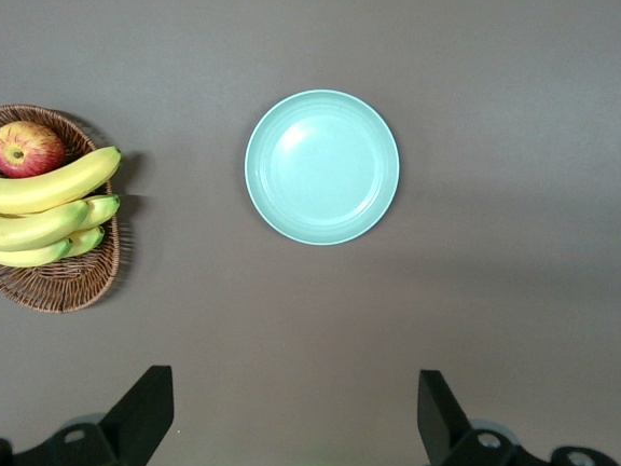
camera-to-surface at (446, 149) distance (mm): 550
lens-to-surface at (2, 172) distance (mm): 512
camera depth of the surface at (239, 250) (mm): 593
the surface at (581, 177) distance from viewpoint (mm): 549
